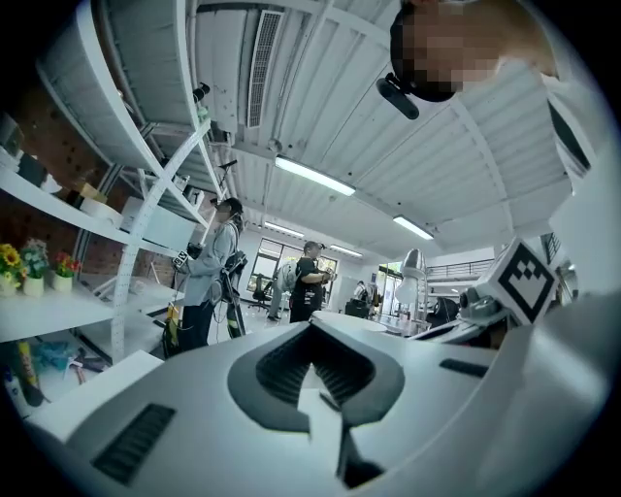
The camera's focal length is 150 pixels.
Which is further into the scene, the spot at 280,188 or the spot at 183,208? spot at 280,188
depth of the spot at 306,298
Measure in metres. 1.75
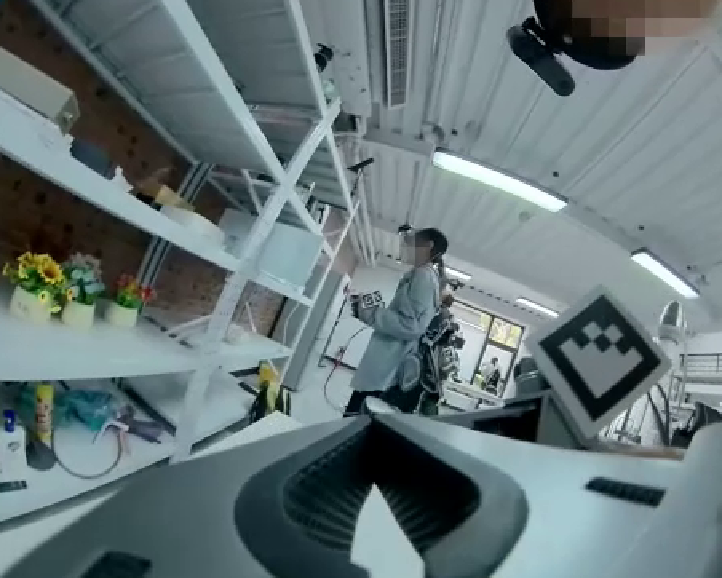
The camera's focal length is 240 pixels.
Which is further into the scene, the spot at 309,265 or the spot at 158,364? spot at 309,265
depth of the spot at 507,328
Measure in metres. 4.91
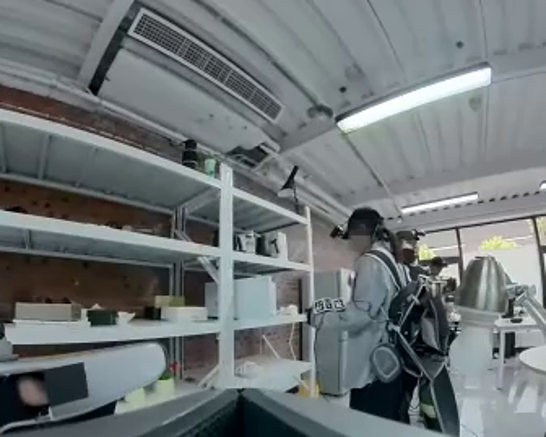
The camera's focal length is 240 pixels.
Which is further into the scene, the spot at 25,150 or the spot at 205,223? spot at 205,223
depth of the spot at 137,77
Measure in metres. 1.44
